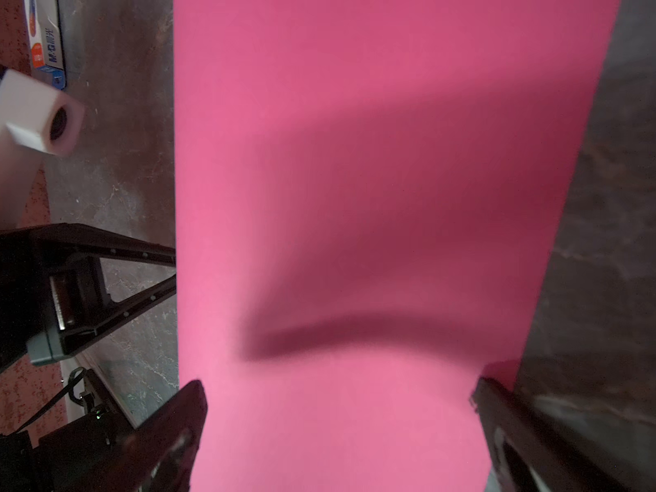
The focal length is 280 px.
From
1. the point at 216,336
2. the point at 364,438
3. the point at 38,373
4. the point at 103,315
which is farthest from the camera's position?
the point at 38,373

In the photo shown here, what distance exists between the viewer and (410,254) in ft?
0.303

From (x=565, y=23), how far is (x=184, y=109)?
0.457ft

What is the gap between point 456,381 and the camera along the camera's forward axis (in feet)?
0.313

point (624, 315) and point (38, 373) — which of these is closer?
point (624, 315)

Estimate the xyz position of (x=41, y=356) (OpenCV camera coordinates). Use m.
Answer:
(-0.148, 0.054, 0.150)

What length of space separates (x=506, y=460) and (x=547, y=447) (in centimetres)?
1.9

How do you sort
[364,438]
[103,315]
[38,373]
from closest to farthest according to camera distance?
1. [364,438]
2. [103,315]
3. [38,373]

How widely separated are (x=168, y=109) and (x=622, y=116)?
232mm

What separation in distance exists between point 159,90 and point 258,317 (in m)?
0.177

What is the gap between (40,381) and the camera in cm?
57.5

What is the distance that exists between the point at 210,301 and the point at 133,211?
0.180 m

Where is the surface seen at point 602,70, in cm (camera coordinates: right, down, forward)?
(6.9, -4.1, 6.6)

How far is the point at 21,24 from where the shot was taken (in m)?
0.441

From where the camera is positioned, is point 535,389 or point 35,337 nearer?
point 535,389

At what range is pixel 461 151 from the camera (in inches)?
3.19

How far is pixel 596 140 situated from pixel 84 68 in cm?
40.0

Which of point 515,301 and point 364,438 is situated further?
point 364,438

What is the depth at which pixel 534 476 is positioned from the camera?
0.215 ft

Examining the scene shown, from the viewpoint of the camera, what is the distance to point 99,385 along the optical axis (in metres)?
0.399

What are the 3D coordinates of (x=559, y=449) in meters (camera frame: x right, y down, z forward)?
(0.054, 0.044, 0.062)

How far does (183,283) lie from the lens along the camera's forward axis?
0.150 m

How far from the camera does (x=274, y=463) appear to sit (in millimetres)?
128
